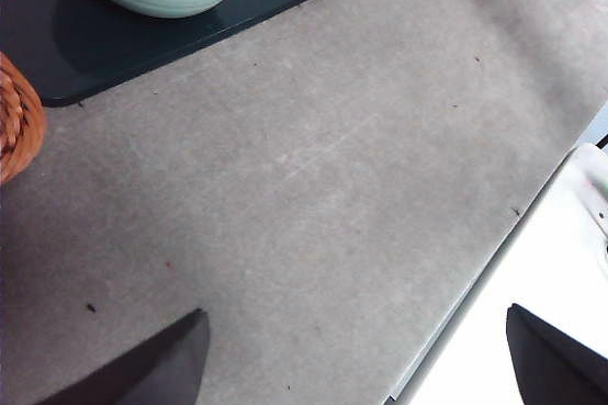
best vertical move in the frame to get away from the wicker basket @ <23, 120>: down
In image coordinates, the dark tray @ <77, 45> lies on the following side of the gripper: left.
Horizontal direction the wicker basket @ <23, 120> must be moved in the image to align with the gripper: right.
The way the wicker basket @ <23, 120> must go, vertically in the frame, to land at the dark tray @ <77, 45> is up.
